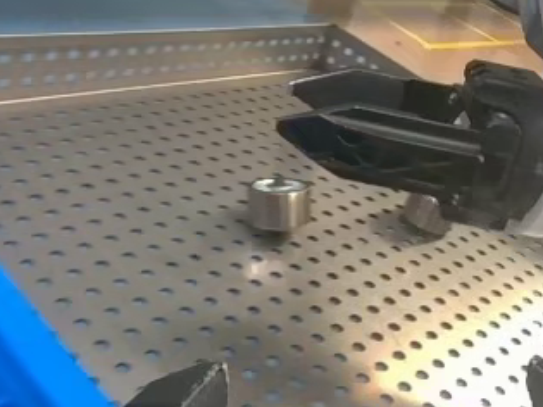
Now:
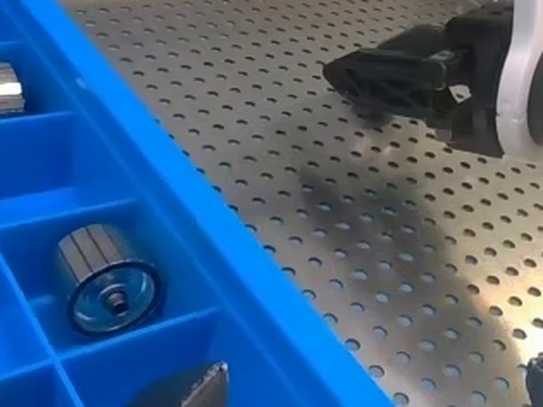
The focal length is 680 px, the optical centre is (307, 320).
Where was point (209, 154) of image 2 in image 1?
[93, 297]
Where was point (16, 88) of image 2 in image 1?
out of view
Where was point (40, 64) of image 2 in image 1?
out of view
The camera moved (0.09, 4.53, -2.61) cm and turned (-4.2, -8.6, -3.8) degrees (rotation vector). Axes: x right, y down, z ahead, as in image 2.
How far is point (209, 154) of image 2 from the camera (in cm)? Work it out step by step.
In image 1: (93, 297)
Lens distortion: small
Corrected for the turn = (93, 297) rotated by (4.2, 8.6, 3.8) degrees = (204, 238)
Parallax in y = 238 - 154 = 84 px
Pixels from centre = 238 - 320 = -82 px
Depth = (focal length × move down - pixels from centre × move ahead) / parallax = (680 × 4.53 - (-82) × (-2.61)) / 84 = (3080.4 - 214.02) / 84 = 2866.38 / 84 = 34.1 cm
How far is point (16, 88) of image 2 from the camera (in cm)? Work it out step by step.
In image 1: out of view, so can't triangulate
Depth by eye ≈ 27.0 cm
